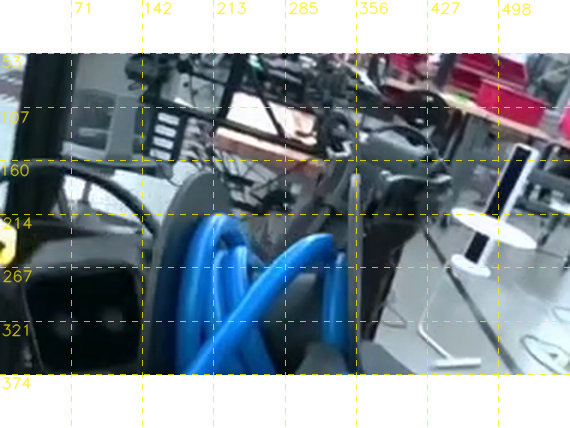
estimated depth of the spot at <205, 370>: 0.11 m
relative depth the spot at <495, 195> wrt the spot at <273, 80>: 0.95 m
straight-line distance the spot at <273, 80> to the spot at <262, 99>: 0.45 m
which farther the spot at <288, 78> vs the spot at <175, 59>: the spot at <288, 78>
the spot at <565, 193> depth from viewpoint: 4.32 m
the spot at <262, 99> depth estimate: 2.38 m
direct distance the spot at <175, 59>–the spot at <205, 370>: 2.12 m
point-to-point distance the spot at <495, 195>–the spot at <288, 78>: 1.67 m
